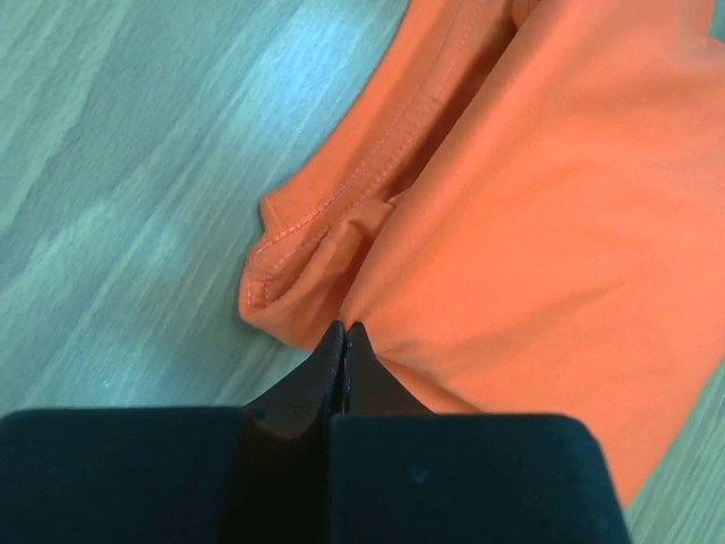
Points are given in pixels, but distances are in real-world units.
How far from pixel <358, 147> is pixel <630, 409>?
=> 190 mm.
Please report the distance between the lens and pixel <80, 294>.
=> 158 mm.
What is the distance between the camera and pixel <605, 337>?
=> 215 mm.
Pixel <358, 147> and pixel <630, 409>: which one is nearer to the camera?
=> Pixel <358, 147>.
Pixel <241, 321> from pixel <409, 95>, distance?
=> 115 mm.
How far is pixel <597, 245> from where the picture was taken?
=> 204 mm.
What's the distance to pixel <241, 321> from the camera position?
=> 177 mm.
